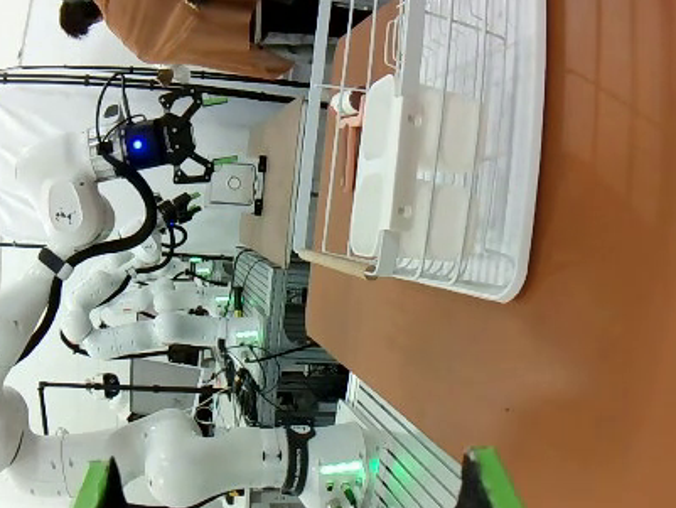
Prompt: Find the distance between point (349, 348) and the camera. I need it in metres. Answer in JSON.
Response: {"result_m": 1.1}

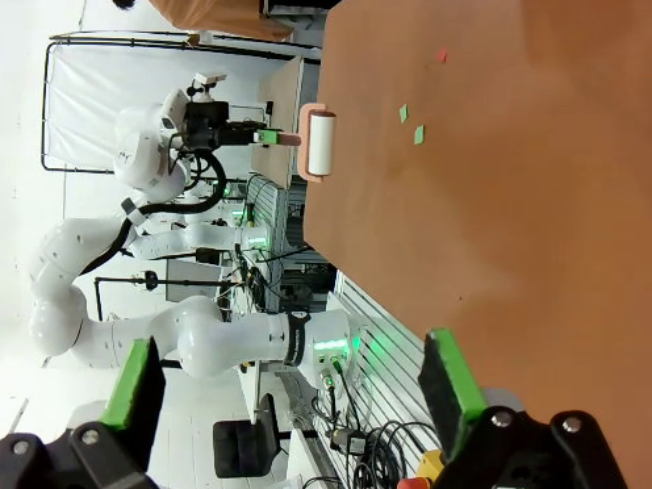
Prompt: Find the distance between point (113, 63) and the camera. I need it in metres. Answer in JSON.
Response: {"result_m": 2.8}

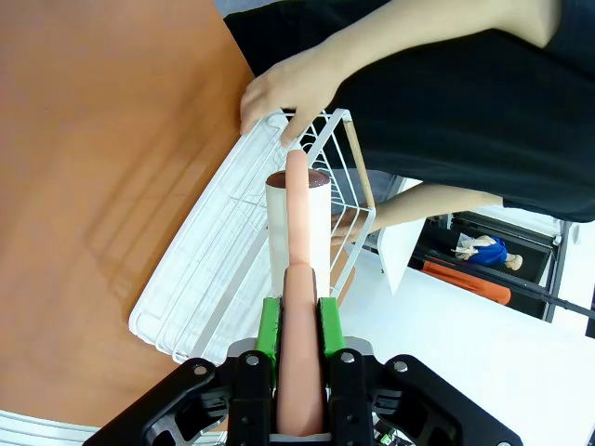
Prompt: Find the distance between point (492, 377) and the camera. I need it in metres. Answer in JSON.
Response: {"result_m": 1.4}

